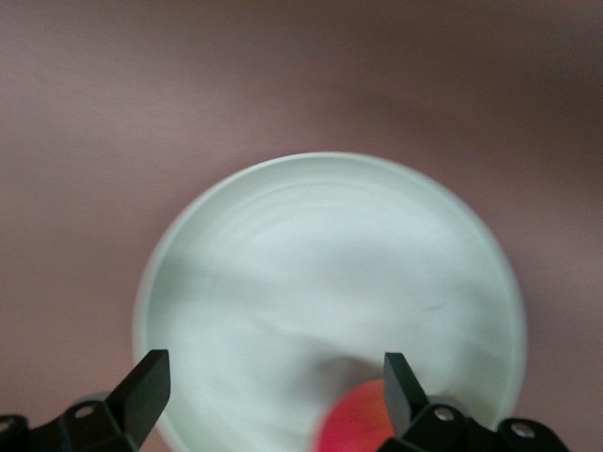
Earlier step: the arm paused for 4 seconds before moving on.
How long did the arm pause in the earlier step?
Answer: It paused for 4 seconds.
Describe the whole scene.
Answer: A pale, slightly greenish round plate sits on a plain brownish-pink surface. A rounded red object is partly in view at the bottom, over the plate and beside the right black gripper finger. The picture is rather blurry.
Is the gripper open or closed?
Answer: It is open.
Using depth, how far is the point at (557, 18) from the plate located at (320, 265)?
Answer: 0.212 metres
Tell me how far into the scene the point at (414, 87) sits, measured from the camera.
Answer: 0.231 metres
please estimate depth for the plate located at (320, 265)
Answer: 0.236 metres
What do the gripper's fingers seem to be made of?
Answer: They look like black plastic or dark-coated metal, with metal screws.
